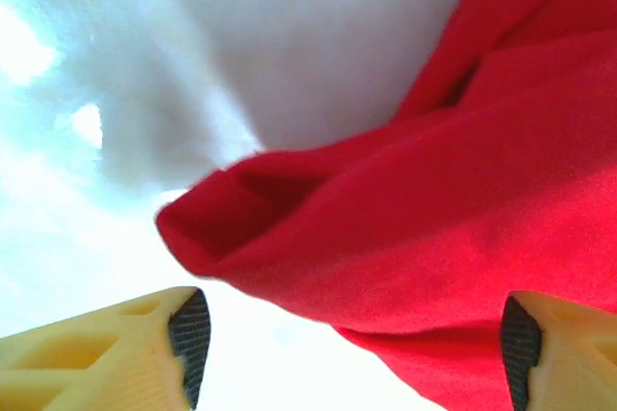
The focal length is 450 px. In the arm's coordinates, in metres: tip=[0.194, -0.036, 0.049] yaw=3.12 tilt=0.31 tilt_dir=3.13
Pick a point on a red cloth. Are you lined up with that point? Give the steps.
Red cloth: pixel (558, 28)
Going straight down, the gripper lands at: (311, 209)
Error right in the picture ≈ 0.057 m
Error up in the picture ≈ 0.051 m
Picture right, in the arm's axes = (cos(yaw), sin(yaw)) = (cos(3.12), sin(3.12)) = (-1.000, 0.022)
Picture up, in the arm's axes = (-sin(yaw), cos(yaw)) = (-0.022, -1.000)
Move = error right × picture right + error up × picture up = 0.057 × (-1.000, 0.022) + 0.051 × (-0.022, -1.000) = (-0.058, -0.050) m
New position = tip + move = (0.194, -0.036) + (-0.058, -0.050) = (0.136, -0.086) m
Distance to move = √((-0.058)² + (-0.050)²) = 0.077 m
Lined up (within 0.02 m)? 0.077 ≥ 0.02, so no
